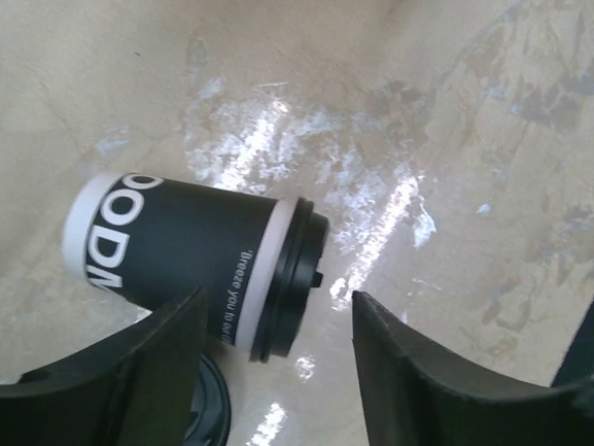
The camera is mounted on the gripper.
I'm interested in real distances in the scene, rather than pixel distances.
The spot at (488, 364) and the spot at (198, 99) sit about 26.8 cm from each other.
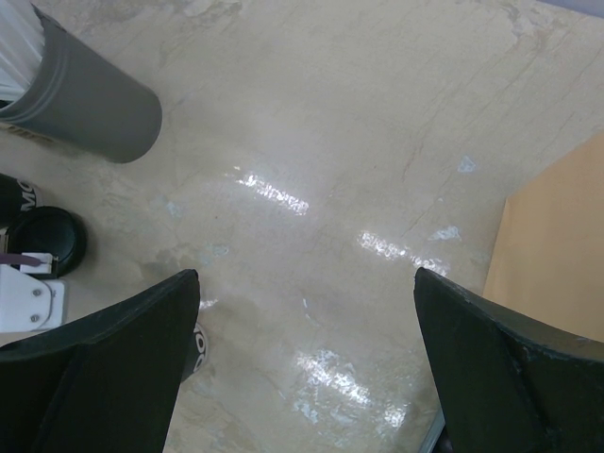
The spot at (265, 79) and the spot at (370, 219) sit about 20.3 cm from each other.
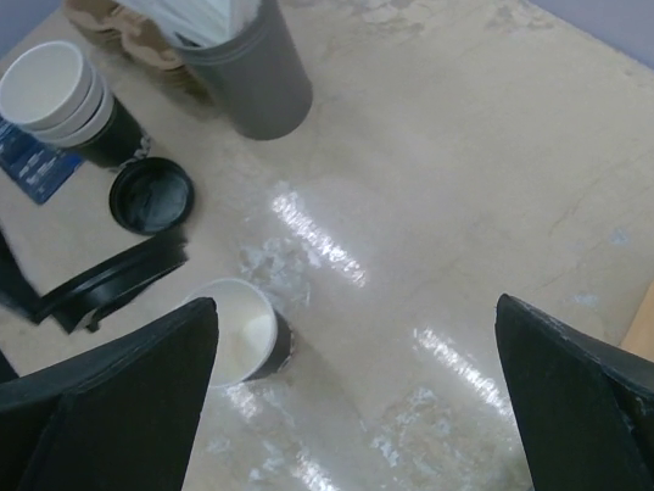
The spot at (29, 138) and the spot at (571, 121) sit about 65.7 cm from each other.
